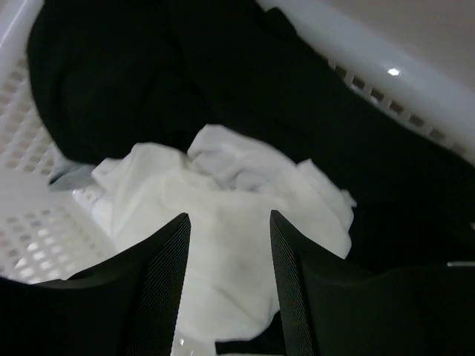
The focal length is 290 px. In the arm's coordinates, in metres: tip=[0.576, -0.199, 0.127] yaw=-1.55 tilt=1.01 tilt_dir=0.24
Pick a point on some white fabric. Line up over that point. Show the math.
White fabric: at (236, 178)
Where the gripper would land: (250, 216)
Error right in the image ≈ -0.005 m
Error up in the image ≈ 0.023 m
Image right, in the arm's axes = (cos(yaw), sin(yaw)) = (cos(-1.55), sin(-1.55)) = (0.021, -1.000)
Image up, in the arm's axes = (-sin(yaw), cos(yaw)) = (1.000, 0.021)
Move = error right * image right + error up * image up = -0.005 * (0.021, -1.000) + 0.023 * (1.000, 0.021) = (0.023, 0.005) m
New position = tip + move = (0.576, -0.199) + (0.023, 0.005) = (0.599, -0.194) m
Length of the move = sqrt(0.023^2 + 0.005^2) = 0.024 m
Lined up already (within 0.02 m)? 0.024 >= 0.02, so no
